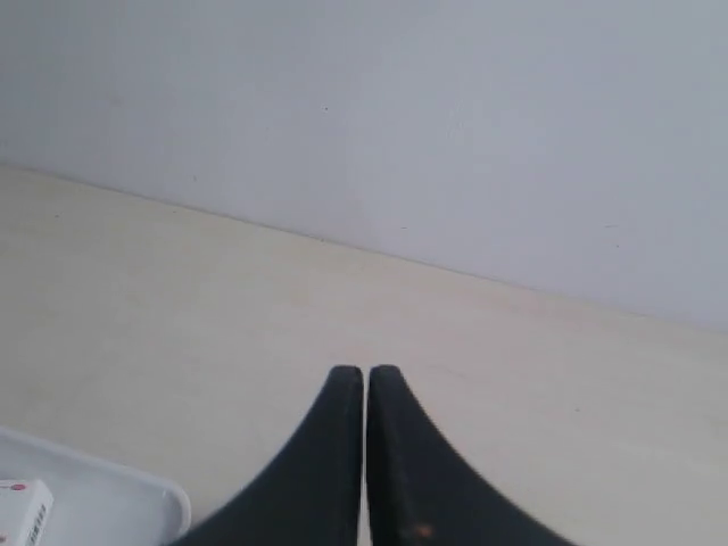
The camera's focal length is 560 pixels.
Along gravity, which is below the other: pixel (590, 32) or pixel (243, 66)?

Pixel (243, 66)

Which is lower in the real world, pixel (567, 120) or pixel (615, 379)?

Pixel (615, 379)

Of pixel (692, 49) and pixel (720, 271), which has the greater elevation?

Pixel (692, 49)

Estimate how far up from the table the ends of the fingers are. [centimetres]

33 cm

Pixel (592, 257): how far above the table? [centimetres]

7 cm

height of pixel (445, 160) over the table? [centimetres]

15 cm

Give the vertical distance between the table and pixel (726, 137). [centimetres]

22 cm

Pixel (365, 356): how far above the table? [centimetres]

0 cm

